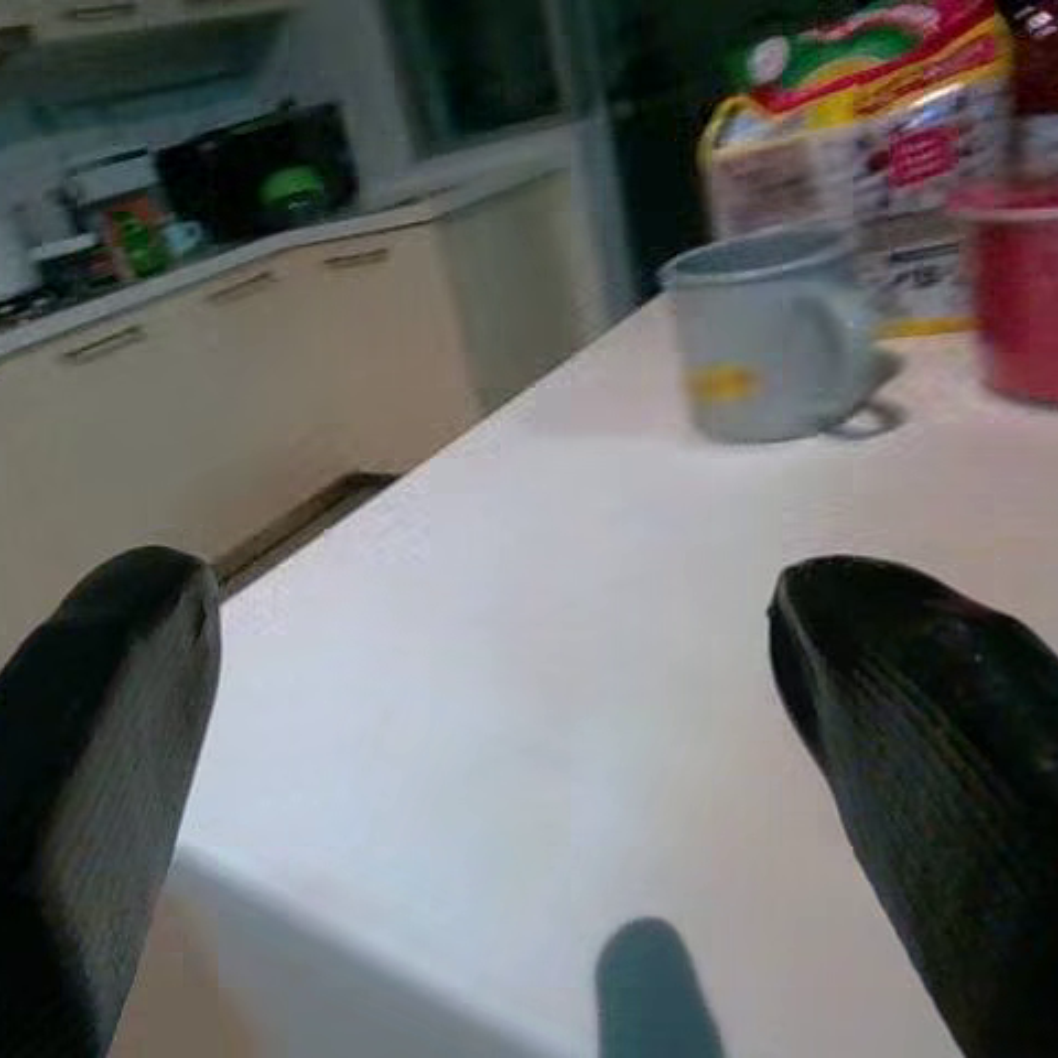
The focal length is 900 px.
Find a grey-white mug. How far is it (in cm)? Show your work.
Pixel: (774, 320)
Opposite edges: (685, 356), (872, 314)
Size in pixels = sqrt((872 - 685)^2 + (356 - 314)^2) = 192 px
Physical size ≈ 7.9 cm
Depth = focal length * physical size / size in pixels = 900 * 7.9 / 192 = 37.0 cm
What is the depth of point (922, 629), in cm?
7.6
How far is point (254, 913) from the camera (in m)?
0.235
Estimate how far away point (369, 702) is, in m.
0.301
